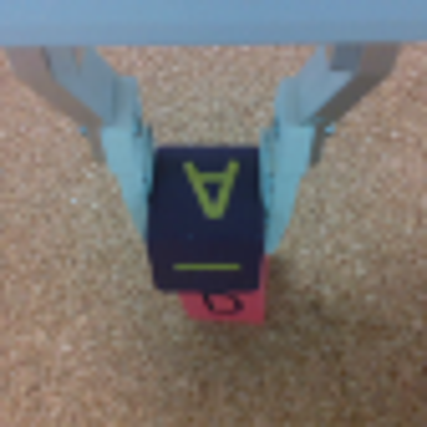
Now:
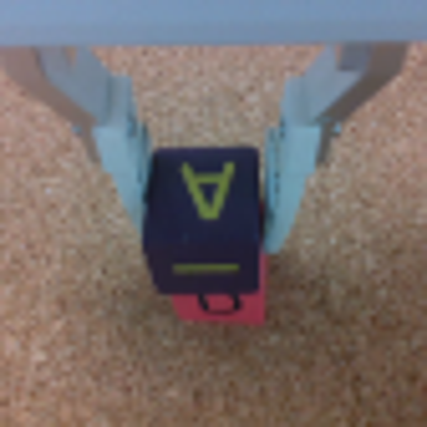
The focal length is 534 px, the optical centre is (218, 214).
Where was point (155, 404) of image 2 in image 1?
[166, 391]
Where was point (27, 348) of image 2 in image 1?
[55, 340]
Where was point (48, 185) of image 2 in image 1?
[73, 194]
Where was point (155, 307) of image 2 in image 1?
[167, 306]
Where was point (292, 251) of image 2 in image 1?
[289, 259]
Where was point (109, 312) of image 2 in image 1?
[126, 309]
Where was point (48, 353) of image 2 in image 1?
[73, 344]
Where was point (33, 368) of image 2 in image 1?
[60, 357]
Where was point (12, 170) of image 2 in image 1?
[41, 178]
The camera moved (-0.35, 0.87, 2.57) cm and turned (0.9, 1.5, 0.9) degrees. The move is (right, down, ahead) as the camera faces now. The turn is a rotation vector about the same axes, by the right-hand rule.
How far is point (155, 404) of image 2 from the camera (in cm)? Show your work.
In image 1: (166, 391)
Lens distortion: small
With the camera's turn undone = (166, 391) rotated by (-0.9, -1.5, -0.9) degrees = (154, 402)
Parallax in y = 402 - 404 = -2 px, too small to triangulate
Estimated depth: about 19.5 cm
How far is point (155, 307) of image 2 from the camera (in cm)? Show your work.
In image 1: (167, 306)
Lens distortion: small
With the camera's turn undone = (167, 306) rotated by (-0.9, -1.5, -0.9) degrees = (154, 316)
Parallax in y = 316 - 307 = 9 px, too small to triangulate
Estimated depth: about 21.7 cm
